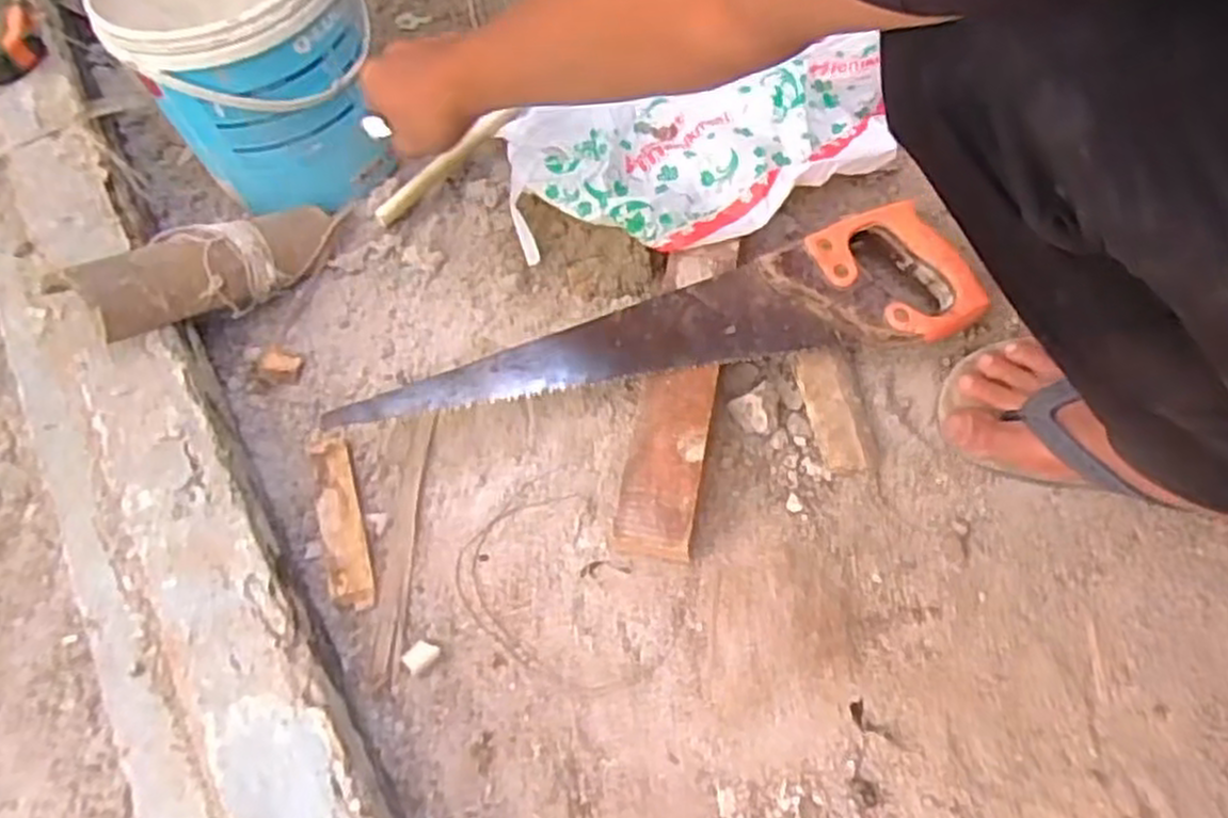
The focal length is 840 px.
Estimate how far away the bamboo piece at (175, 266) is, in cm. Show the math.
Opposite edges: (45, 291), (340, 218)
True size ≈ 22.7 cm
Apparent size = √((340 - 45)² + (291 - 218)²) = 304 px
Depth = focal length · true size / apparent size = 840 · 22.7 / 304 = 62.7 cm
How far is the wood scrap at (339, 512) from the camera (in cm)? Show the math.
Opposite edges: (325, 436), (357, 611)
True size ≈ 12.2 cm
Apparent size = √((357 - 325)² + (611 - 436)²) = 178 px
Depth = focal length · true size / apparent size = 840 · 12.2 / 178 = 57.6 cm
